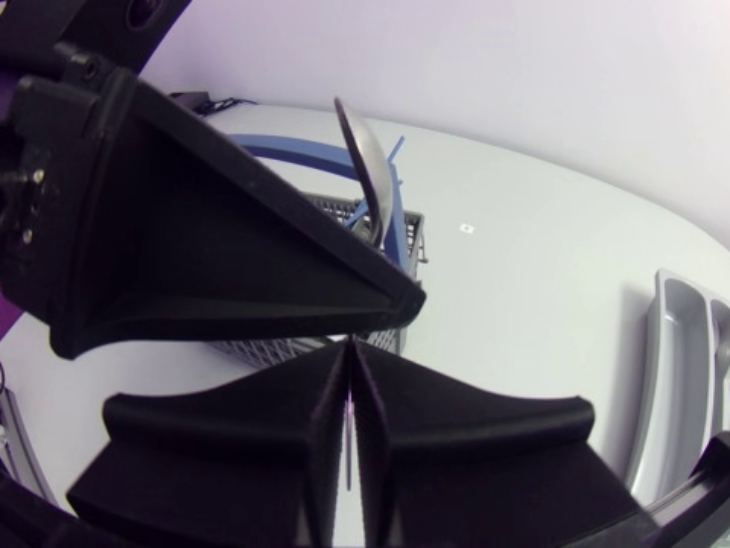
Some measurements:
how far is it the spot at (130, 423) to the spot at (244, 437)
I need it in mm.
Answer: 17 millimeters.
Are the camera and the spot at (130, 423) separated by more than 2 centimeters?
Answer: Yes.
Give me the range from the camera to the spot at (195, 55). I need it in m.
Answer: 0.851 meters.
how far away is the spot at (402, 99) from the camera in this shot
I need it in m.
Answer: 0.661 meters.
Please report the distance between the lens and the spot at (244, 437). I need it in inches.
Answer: 1.5 inches.
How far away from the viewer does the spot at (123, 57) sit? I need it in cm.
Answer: 7.5 centimeters.
